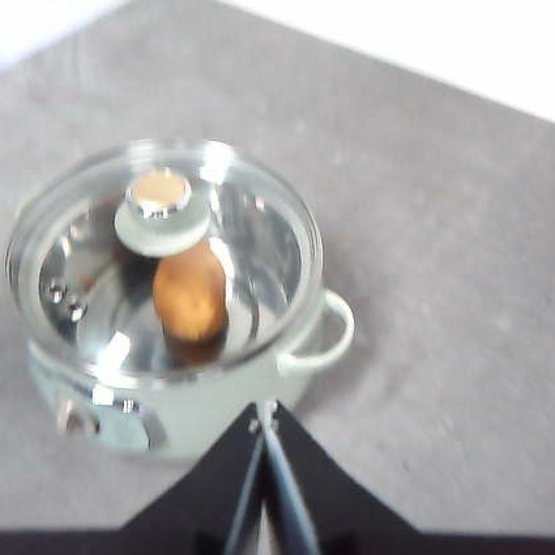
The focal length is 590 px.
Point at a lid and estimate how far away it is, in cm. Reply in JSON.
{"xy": [186, 291], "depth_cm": 47.8}
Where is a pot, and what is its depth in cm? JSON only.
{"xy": [126, 384], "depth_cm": 39.1}
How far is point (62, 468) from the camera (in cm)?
49.7
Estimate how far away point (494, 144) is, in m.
0.75
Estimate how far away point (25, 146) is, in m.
0.77
